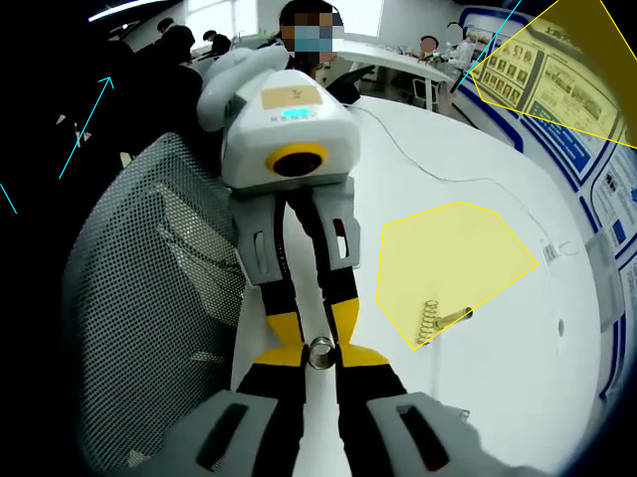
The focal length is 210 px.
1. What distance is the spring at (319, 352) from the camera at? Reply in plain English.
Maybe 11.2 cm.
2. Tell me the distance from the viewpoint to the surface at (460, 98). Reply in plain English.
Roughly 245.9 cm from the viewpoint.
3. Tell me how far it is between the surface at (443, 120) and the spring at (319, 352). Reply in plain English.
Around 71.8 cm, point to point.
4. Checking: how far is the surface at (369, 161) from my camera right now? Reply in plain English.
34.2 cm from the camera.
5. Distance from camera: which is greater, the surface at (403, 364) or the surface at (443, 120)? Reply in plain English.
The surface at (443, 120) is further away.
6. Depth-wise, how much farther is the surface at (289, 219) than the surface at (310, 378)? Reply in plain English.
Depth difference is 9.3 cm.
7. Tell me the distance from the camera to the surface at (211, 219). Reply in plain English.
It's about 20.4 cm away.
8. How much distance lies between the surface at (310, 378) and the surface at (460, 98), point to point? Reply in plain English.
Best guess: 436.4 cm.
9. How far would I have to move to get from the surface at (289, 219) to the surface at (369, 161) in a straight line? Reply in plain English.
About 18.4 cm apart.
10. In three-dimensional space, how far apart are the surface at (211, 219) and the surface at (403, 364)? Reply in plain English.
~25.9 cm
